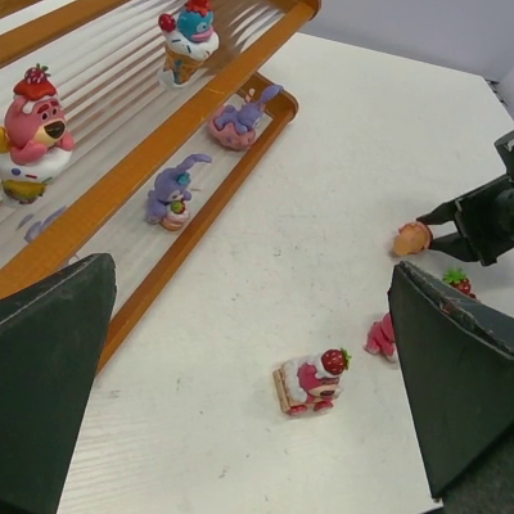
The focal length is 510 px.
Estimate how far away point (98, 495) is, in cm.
34.8
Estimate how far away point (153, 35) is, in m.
0.430
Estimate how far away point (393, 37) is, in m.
0.948
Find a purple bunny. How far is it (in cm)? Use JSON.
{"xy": [171, 186], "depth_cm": 46.9}
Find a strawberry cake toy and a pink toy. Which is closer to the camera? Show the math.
Strawberry cake toy: pixel (309, 379), depth ≈ 41.7 cm
Pink toy: pixel (34, 121), depth ≈ 24.0 cm
Depths: 24.0 < 41.7
Closer: pink toy
